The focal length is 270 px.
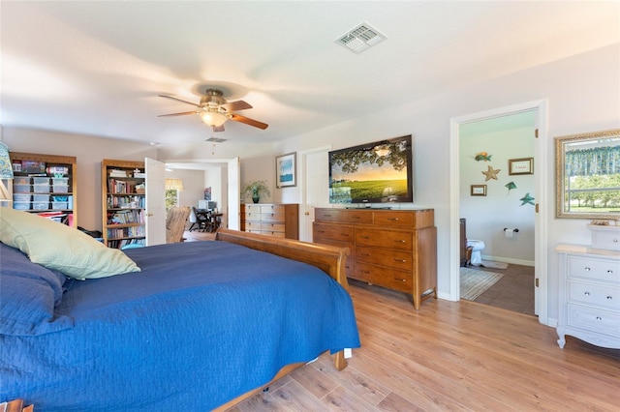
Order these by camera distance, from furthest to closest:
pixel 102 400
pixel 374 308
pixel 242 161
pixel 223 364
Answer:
pixel 242 161 > pixel 374 308 > pixel 223 364 > pixel 102 400

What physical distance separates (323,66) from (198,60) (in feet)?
3.50

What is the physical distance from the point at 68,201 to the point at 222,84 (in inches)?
147

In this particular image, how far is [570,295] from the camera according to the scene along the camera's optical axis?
2.07 metres

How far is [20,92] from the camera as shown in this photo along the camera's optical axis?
9.53ft

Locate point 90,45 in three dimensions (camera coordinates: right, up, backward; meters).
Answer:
(-1.66, 1.21, -2.08)

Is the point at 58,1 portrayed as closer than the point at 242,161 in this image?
Yes

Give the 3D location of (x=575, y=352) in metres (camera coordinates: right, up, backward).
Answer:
(1.97, -1.09, -2.04)

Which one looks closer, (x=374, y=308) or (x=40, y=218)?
(x=40, y=218)

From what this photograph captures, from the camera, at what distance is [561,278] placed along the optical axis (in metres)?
2.14

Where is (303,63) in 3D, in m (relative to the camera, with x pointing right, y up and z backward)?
(-0.05, 1.25, -2.39)

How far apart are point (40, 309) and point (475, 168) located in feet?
19.5

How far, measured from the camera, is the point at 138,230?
524 cm

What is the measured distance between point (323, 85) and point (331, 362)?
8.33ft

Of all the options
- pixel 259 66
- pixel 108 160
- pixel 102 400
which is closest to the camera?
pixel 102 400

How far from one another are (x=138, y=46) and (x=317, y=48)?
1379mm

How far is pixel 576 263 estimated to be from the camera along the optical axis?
2059 mm

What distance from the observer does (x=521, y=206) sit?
15.4 ft

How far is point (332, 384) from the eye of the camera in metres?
1.72

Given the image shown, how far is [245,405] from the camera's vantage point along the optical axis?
1.56 meters

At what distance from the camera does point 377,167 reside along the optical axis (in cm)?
360

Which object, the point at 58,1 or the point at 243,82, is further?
the point at 243,82

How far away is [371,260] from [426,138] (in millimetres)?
1600
